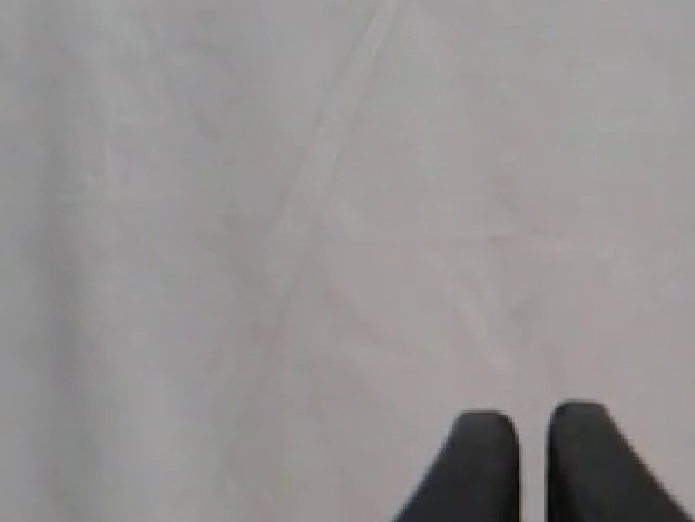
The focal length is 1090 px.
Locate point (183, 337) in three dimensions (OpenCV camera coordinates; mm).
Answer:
(-118, 56, 830)

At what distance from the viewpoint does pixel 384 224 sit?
0.78 meters

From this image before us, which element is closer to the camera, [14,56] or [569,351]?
[569,351]

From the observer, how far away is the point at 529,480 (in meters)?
0.73

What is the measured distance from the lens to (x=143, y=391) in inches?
32.81

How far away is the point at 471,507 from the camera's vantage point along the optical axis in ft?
0.30

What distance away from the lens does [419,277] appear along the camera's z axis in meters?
0.77

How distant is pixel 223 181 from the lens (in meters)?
0.83

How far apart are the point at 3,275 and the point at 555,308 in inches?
16.84

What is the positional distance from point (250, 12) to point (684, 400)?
1.399 feet

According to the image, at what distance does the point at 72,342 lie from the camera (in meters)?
0.86

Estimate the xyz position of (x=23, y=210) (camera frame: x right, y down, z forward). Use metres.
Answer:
(-0.245, -0.039, 0.884)

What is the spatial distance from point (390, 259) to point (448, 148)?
0.09m

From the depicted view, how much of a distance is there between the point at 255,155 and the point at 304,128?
42 millimetres

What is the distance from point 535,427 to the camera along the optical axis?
2.402 feet

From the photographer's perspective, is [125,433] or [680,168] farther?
[125,433]

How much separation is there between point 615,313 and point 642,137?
12.1 centimetres

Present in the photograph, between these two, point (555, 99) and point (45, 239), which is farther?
point (45, 239)

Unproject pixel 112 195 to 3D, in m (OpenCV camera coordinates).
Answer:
(-0.175, -0.050, 0.860)

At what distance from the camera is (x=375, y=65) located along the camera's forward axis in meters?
0.80

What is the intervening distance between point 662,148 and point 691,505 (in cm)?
23.6
